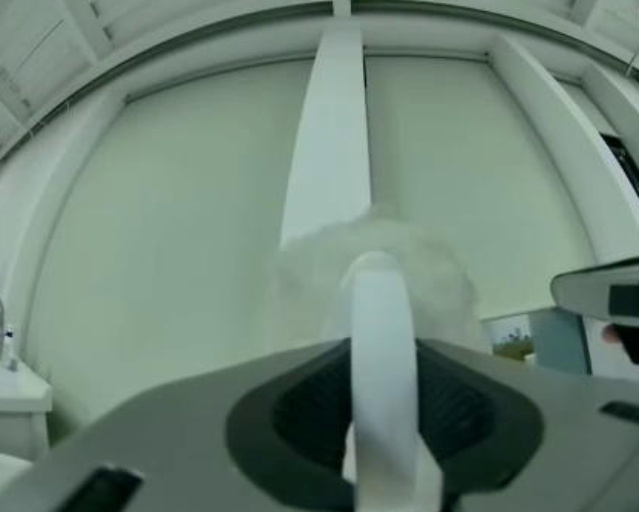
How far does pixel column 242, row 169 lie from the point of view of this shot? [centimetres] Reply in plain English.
The camera sees pixel column 242, row 169 at a depth of 84 cm.
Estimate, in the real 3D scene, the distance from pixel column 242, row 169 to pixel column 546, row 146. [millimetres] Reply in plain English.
The direct distance between pixel column 242, row 169 and pixel column 546, row 146 works out to 1255 mm.
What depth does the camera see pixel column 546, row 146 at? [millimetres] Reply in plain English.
The distance from the camera to pixel column 546, row 146 is 591 mm.
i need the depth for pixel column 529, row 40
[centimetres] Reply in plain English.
The camera is separated from pixel column 529, row 40 by 65 cm.
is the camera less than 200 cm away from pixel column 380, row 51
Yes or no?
Yes
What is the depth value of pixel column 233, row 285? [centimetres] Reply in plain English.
Pixel column 233, row 285 has a depth from the camera of 69 cm.
